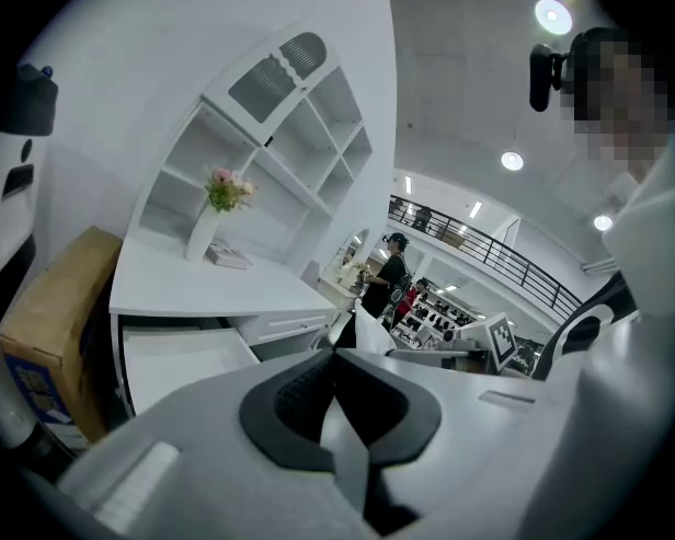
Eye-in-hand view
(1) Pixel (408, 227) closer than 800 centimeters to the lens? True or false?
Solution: True
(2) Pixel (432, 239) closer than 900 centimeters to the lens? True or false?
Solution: True
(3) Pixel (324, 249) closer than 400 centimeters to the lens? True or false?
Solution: True
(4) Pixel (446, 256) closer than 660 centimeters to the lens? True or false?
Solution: True
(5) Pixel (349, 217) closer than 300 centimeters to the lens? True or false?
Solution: True
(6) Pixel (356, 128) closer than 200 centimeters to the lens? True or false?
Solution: True
